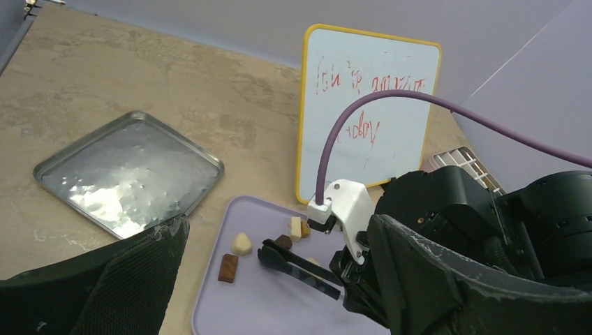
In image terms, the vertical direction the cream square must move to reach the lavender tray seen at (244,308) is down.
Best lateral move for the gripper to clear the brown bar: right.
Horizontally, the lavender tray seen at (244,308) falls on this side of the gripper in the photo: left
